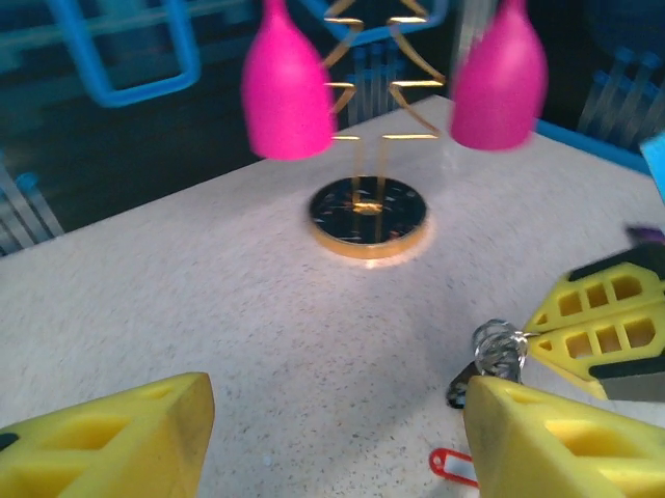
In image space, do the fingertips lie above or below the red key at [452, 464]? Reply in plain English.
The fingertips appear above the red key at [452, 464] in the image.
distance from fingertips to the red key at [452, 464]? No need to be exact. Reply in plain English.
The red key at [452, 464] is located 11 in from the end effector's fingertips.
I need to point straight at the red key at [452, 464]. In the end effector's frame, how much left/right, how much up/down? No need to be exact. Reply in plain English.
The alignment correction needed for the red key at [452, 464] in the tool frame is 3 in to the right and 8 in down.
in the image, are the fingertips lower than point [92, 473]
No.
